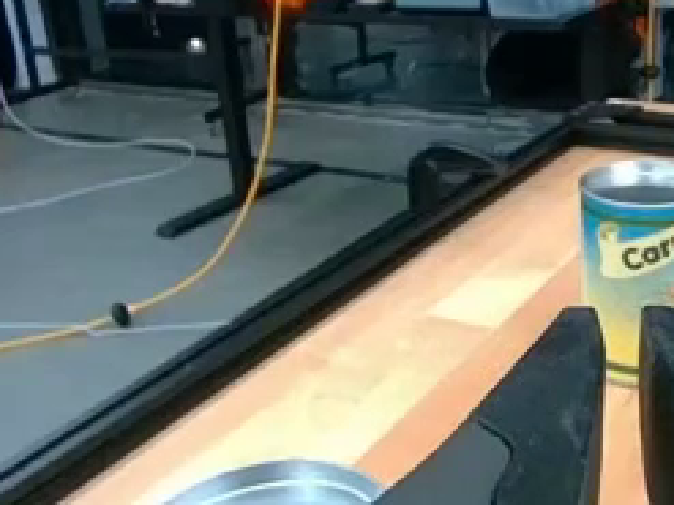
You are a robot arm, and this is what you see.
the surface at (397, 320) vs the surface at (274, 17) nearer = The surface at (397, 320)
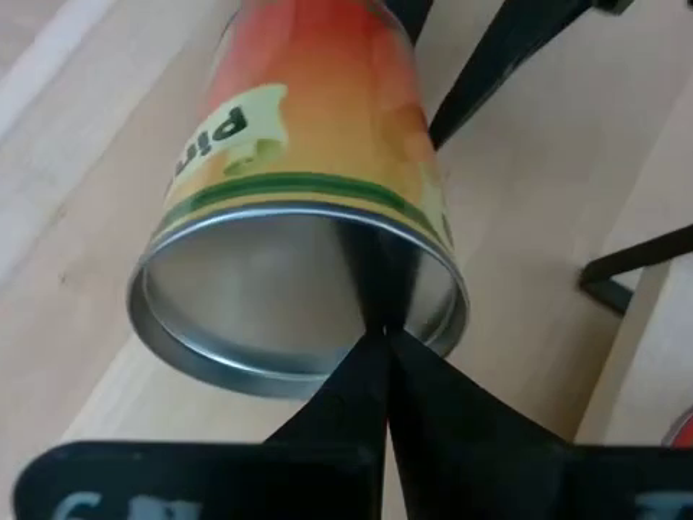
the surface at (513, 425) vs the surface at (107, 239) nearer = The surface at (513, 425)
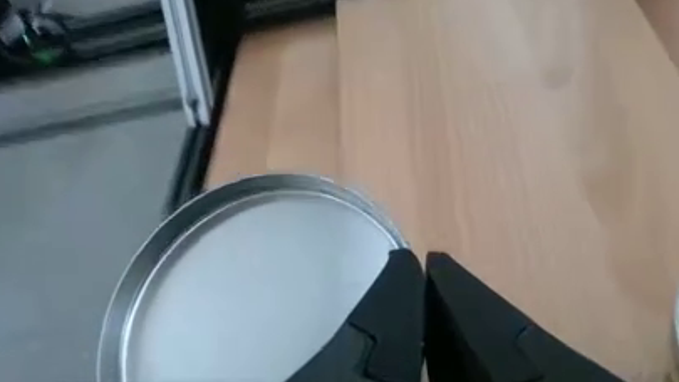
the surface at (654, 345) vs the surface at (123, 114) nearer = The surface at (654, 345)
